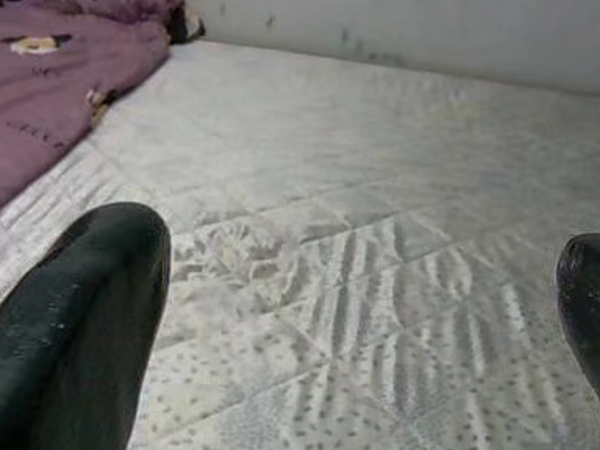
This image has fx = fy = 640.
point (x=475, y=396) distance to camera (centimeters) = 61.6
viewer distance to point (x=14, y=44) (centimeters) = 131.2
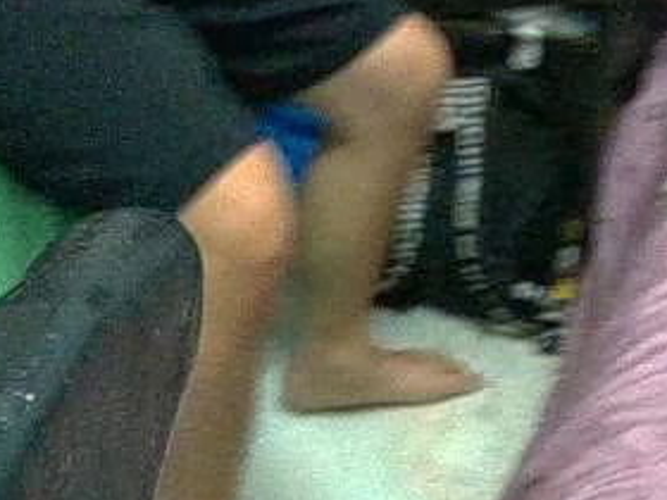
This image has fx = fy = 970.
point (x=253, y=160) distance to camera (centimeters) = 71.4
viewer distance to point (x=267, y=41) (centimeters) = 88.6
